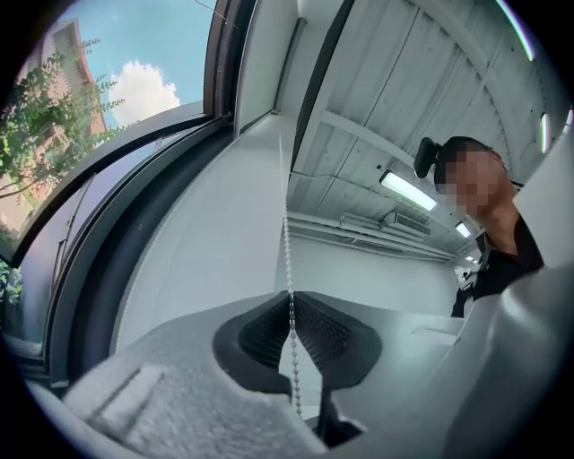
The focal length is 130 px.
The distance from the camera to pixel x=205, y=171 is 30 centimetres.
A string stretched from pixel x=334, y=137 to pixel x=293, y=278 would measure 166 centimetres.
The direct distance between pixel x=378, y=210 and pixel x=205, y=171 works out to 223 centimetres.
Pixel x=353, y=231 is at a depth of 188 centimetres.
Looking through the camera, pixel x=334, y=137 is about 117 centimetres away.
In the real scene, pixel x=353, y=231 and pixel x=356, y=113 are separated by 150 centimetres, point to point.
